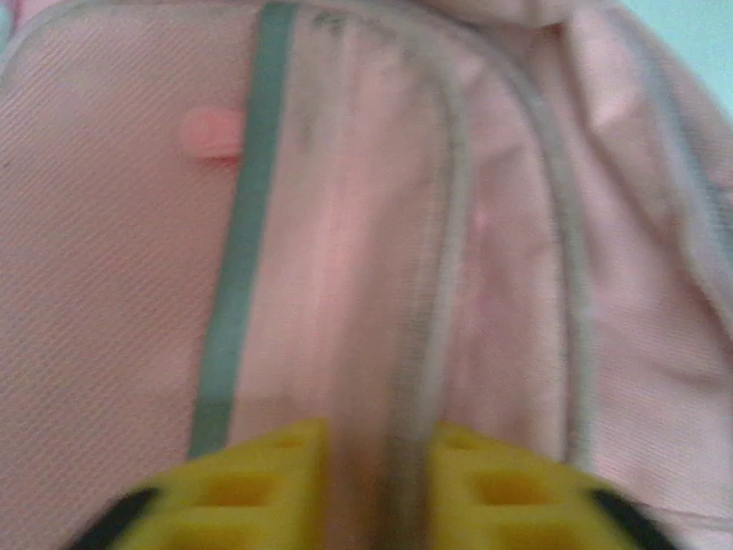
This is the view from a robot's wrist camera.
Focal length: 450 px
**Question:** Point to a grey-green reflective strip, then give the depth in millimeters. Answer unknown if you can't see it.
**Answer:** (235,287), 101 mm

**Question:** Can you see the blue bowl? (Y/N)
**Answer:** N.

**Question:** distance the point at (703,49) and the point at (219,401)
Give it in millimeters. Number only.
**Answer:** 190

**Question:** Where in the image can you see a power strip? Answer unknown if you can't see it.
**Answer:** unknown

